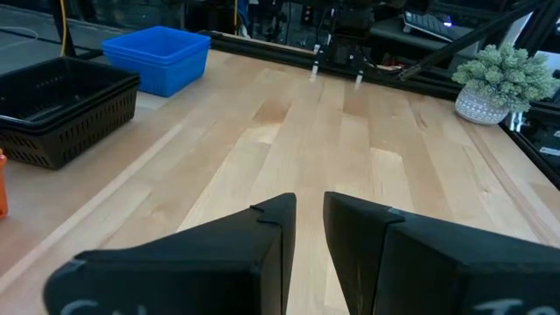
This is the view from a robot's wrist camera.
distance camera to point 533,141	21.7 inches
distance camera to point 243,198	12.2 inches
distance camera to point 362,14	23.7 inches
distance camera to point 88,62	15.0 inches
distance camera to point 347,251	3.2 inches
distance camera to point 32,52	88.8 inches
